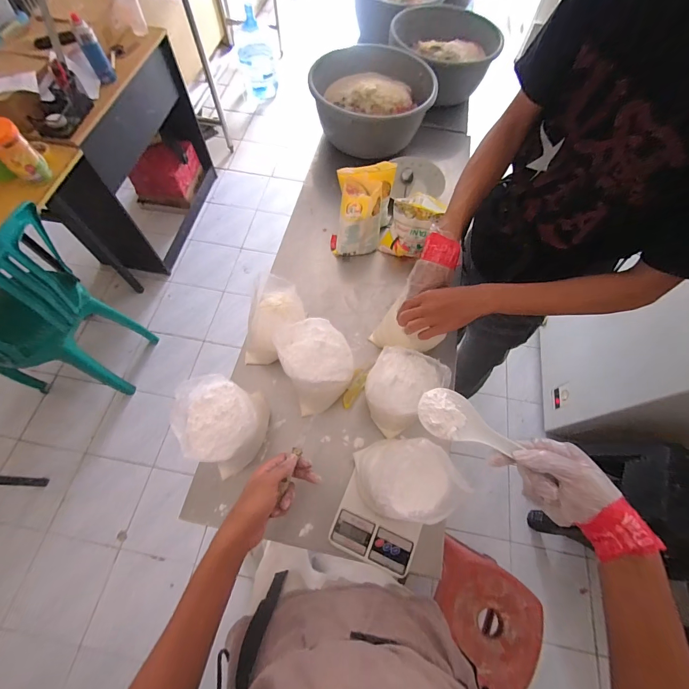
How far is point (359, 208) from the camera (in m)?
0.788
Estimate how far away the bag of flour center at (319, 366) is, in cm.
66.8
